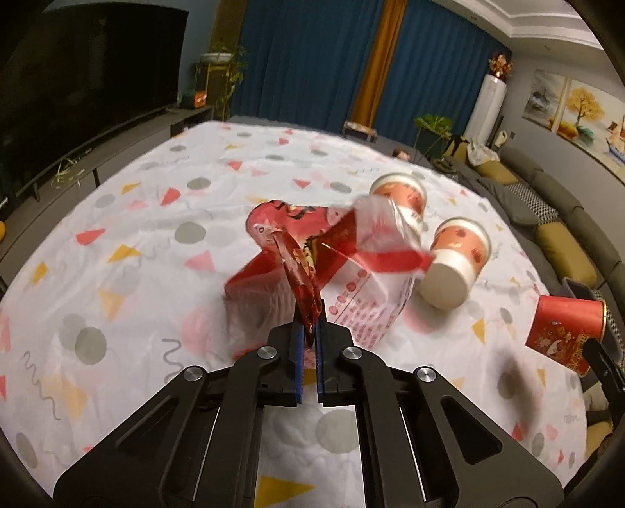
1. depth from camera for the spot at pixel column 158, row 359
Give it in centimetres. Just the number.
11.6
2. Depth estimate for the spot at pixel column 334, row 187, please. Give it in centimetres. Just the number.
32.0
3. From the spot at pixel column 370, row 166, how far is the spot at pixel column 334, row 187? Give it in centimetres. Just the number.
14.5
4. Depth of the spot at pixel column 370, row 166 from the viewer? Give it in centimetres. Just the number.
41.9
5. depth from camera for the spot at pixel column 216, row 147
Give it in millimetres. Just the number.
354
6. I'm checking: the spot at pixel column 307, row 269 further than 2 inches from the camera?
yes
